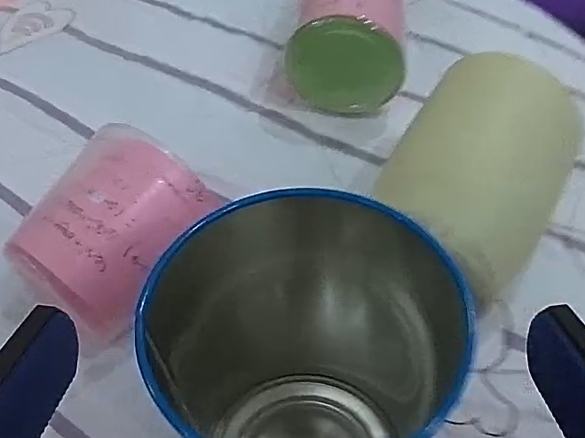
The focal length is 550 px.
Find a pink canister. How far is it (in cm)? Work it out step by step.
Position in the image: (343, 59)
Edge pixels: (298, 21), (403, 21)
Size in the image = 403 - 298 = 105 px
Actual size ~ 5.6 cm
Distance = focal length * actual size / size in the image = 550 * 5.6 / 105 = 29.3 cm
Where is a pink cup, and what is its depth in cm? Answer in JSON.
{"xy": [100, 228], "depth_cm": 17.9}
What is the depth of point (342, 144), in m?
0.29
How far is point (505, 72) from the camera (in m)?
0.22
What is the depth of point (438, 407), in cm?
9.5
